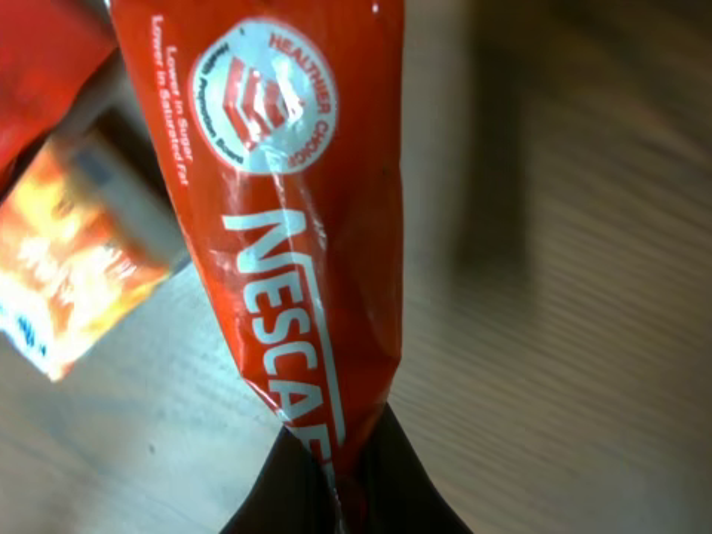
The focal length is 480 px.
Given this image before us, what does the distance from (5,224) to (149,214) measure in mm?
42

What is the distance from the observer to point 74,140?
0.142 metres

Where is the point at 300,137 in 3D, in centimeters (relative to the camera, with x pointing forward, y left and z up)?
(5.7, 0.7, 1.5)

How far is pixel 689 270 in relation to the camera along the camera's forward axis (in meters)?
0.155

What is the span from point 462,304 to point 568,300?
35mm

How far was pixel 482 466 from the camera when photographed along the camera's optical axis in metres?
0.205

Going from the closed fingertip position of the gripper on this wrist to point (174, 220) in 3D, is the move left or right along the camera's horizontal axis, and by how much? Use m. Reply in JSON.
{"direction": "left", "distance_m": 0.055}

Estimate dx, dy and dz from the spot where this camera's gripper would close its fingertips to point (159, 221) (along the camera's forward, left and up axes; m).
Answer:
(0.056, 0.058, 0.049)

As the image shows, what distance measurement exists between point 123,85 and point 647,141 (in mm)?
155

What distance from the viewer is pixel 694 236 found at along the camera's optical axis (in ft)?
0.491

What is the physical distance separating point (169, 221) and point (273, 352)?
104 millimetres

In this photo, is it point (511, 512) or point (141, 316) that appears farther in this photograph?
point (511, 512)

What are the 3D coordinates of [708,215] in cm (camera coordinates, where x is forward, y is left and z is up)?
(14.6, -10.4, 1.5)

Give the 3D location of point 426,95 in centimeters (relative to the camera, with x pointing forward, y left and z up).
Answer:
(13.8, -2.0, 4.9)

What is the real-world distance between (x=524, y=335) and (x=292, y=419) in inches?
4.86

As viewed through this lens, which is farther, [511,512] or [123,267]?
[511,512]

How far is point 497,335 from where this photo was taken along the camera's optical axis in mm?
174

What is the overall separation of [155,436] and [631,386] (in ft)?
0.657

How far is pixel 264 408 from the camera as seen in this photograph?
20.3 cm

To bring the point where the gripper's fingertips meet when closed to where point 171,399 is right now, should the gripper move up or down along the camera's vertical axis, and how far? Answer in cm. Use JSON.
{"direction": "down", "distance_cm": 2.4}

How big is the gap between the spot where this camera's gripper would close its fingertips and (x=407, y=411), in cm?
10.6

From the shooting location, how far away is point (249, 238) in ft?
0.202

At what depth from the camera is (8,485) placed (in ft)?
0.823

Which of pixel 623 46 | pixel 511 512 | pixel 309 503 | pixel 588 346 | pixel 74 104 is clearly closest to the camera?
pixel 309 503

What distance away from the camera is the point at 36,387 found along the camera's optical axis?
8.38 inches

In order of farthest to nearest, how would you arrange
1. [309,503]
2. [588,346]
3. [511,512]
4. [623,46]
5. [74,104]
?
[511,512] → [588,346] → [74,104] → [623,46] → [309,503]

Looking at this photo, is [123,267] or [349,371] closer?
[349,371]
